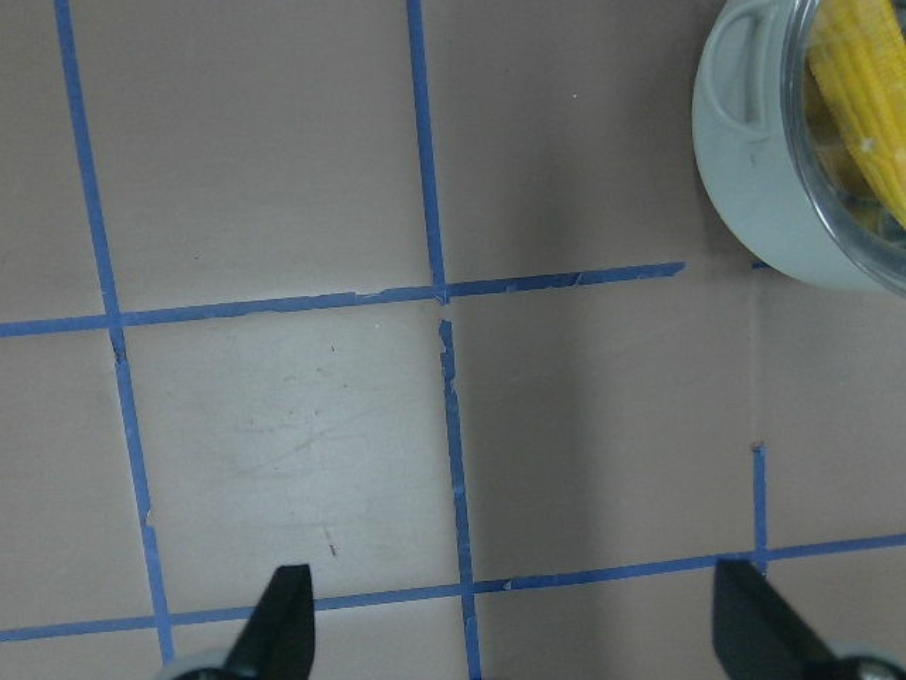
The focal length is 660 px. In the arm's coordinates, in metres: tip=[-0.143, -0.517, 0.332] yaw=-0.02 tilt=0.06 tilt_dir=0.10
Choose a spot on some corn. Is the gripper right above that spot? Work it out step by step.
Corn: at (857, 50)
Spot straight below the gripper: (449, 371)
Gap right in the image ≈ 0.239 m
Gap up in the image ≈ 0.200 m
Image right, in the arm's axes = (cos(yaw), sin(yaw)) = (cos(-0.02), sin(-0.02)) = (1.000, -0.020)
Image up, in the arm's axes = (-sin(yaw), cos(yaw)) = (0.020, 1.000)
Move = gap right × image right + gap up × image up = 0.239 × (1.000, -0.020) + 0.200 × (0.020, 1.000) = (0.243, 0.195) m
Target = tip + move = (-0.143, -0.517) + (0.243, 0.195) = (0.100, -0.322) m
Length of the move = √(0.243² + 0.195²) = 0.312 m
Lined up (within 0.02 m)? 0.312 ≥ 0.02, so no
